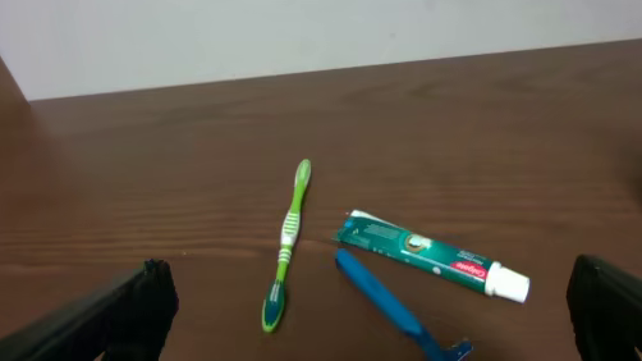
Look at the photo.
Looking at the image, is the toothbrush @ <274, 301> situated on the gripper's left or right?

left

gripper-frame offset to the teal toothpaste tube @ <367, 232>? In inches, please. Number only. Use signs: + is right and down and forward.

+0.2, +5.3, +7.0

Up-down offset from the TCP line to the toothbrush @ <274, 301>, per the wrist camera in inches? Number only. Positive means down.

+5.9

